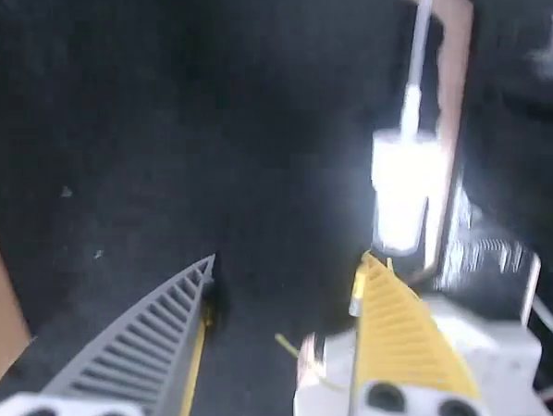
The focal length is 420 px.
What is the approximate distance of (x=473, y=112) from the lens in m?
0.163

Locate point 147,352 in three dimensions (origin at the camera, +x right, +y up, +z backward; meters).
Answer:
(-0.028, -0.032, -0.091)

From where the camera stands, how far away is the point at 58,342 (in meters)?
0.209

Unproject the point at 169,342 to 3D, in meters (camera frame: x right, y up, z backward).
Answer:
(-0.024, -0.031, -0.096)

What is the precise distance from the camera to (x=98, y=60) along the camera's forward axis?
0.163 metres

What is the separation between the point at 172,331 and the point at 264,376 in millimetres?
127

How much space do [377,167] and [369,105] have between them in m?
0.024

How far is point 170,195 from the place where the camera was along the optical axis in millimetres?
179

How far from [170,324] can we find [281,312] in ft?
0.343

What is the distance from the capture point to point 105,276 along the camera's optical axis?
0.637 ft

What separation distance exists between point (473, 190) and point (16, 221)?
7.79 inches

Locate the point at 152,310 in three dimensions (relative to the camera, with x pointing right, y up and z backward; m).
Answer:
(-0.031, -0.025, -0.103)

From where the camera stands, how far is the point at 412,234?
0.170 meters

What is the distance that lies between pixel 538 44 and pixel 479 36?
21 mm

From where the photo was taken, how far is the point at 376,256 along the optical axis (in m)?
0.186

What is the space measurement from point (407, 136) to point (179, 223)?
10.0cm

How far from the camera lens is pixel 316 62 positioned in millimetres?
159

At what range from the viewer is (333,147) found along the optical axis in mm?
168
